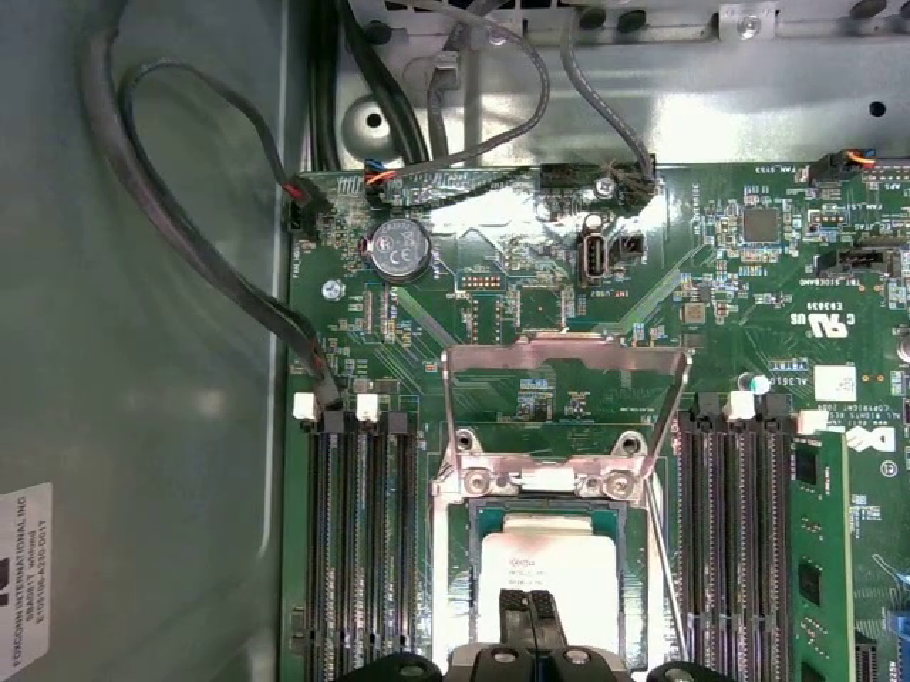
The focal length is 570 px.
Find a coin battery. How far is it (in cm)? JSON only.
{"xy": [400, 249], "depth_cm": 19.0}
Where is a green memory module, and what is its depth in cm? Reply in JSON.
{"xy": [811, 570], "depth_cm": 17.6}
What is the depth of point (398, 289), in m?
0.192
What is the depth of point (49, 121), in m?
0.103
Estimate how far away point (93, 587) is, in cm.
12.0
